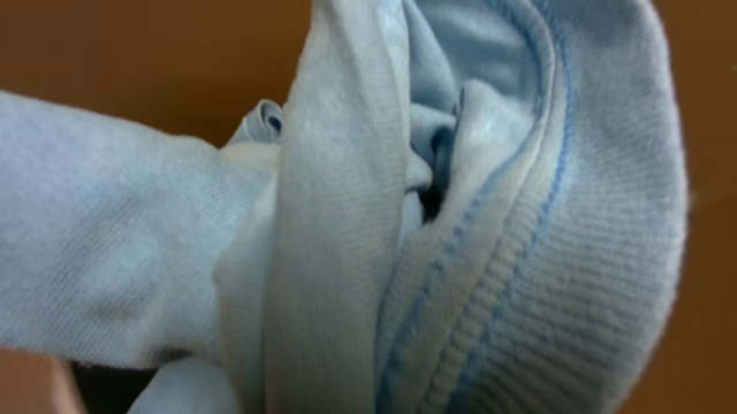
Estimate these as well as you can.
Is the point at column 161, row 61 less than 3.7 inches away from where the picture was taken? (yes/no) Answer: No.
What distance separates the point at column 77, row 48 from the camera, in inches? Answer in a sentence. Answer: In camera coordinates, the point at column 77, row 48 has a depth of 8.4 inches.
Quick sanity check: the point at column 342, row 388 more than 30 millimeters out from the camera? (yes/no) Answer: Yes.
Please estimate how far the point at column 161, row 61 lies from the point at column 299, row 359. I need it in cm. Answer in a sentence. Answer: distance from the point at column 161, row 61 to the point at column 299, row 359 is roughly 23.2 centimeters
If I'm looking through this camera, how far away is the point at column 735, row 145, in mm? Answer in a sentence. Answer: The distance from the camera to the point at column 735, row 145 is 273 millimeters.
